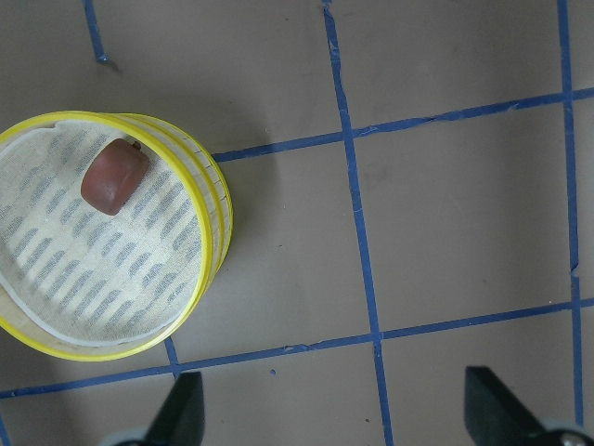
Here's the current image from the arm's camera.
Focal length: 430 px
1. Which one is more in the foreground, pixel (364, 335) or pixel (32, 251)?
pixel (32, 251)
2. Which one is more in the foreground, pixel (471, 243) or pixel (173, 242)?
pixel (173, 242)
3. From where this photo was taken, how far away is pixel (115, 78)?
roughly 45.0 centimetres
4. Estimate how far pixel (190, 99) lies from pixel (471, 243) in the physical scene.
roughly 34.5 centimetres
